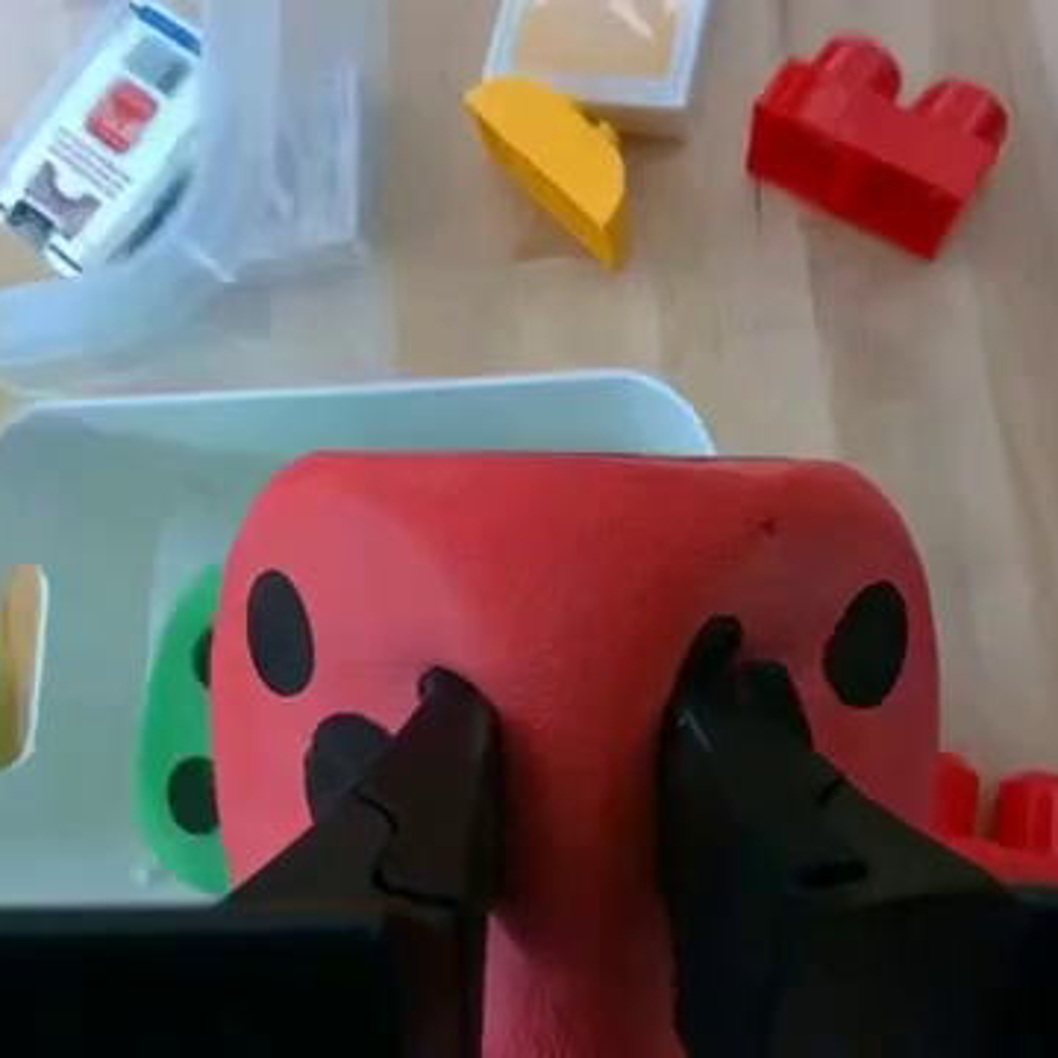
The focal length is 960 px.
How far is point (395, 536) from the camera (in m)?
0.105
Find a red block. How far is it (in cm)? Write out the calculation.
Location: (886, 163)
Edges: (767, 84), (977, 184)
Span in the image = sqrt((977 - 767)^2 + (184 - 84)^2) = 233 px
True span ≈ 6.3 cm
Depth = focal length * true span / span in the image = 960 * 6.3 / 233 = 26.0 cm
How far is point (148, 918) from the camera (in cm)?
3.5
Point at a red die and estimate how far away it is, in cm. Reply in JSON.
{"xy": [527, 571], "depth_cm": 9.4}
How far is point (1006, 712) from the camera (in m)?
0.252
